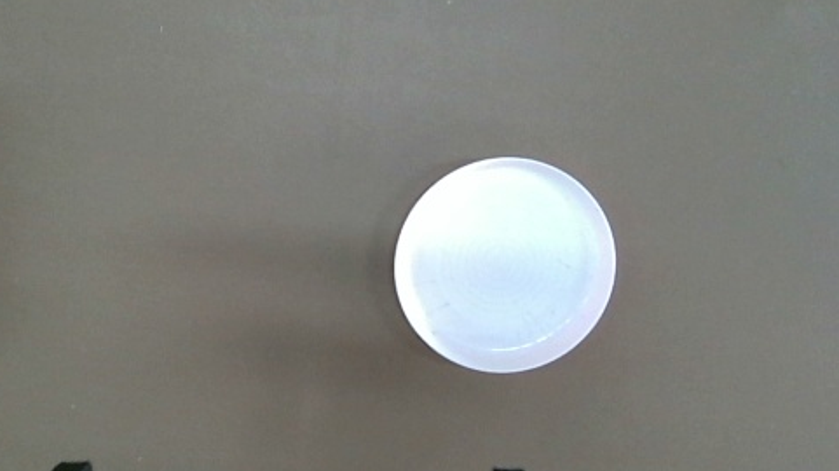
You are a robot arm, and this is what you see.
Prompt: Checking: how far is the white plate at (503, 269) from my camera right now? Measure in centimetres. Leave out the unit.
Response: 57.8

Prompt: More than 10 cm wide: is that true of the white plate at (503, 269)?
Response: yes

